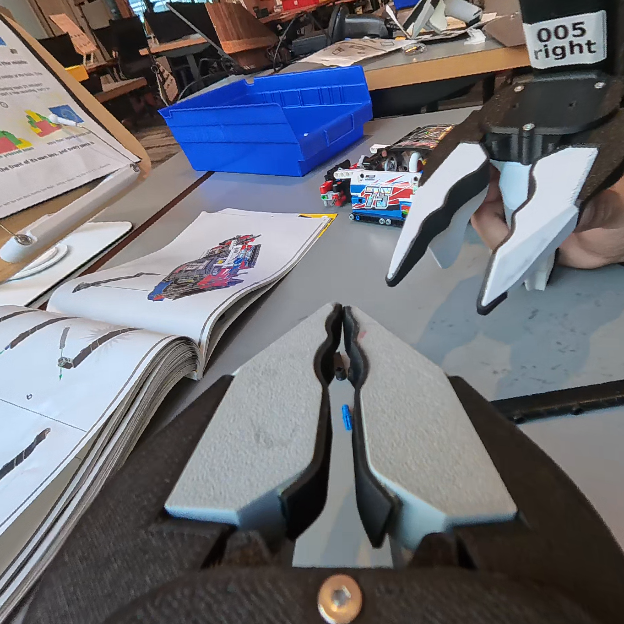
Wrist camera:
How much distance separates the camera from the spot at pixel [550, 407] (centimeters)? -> Estimated at 19.2 centimeters.
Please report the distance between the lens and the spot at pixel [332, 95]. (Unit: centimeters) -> Depth: 68.6 centimeters.
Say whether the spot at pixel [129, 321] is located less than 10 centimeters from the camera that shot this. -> No
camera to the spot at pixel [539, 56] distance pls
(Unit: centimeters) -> It's roughly 21.6 centimeters from the lens.
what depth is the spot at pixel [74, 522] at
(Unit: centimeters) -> The camera is 20.3 centimeters from the spot at pixel [74, 522].
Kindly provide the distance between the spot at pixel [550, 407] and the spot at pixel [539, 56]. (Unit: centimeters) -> Best guess: 20.3 centimeters.
